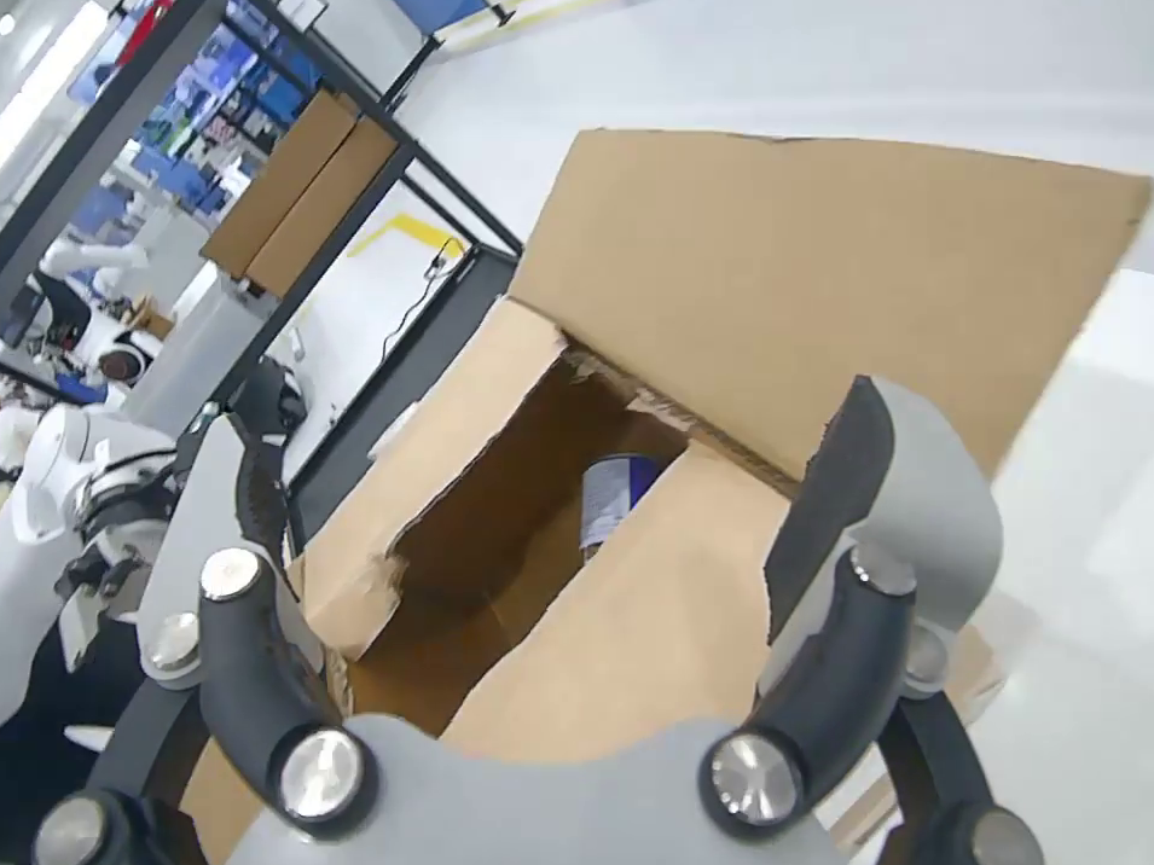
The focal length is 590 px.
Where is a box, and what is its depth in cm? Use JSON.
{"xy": [302, 152], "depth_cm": 87.1}
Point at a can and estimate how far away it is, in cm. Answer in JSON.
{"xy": [619, 480], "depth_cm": 37.2}
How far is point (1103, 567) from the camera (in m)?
0.250
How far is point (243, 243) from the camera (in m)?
0.865
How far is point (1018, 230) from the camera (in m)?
0.162
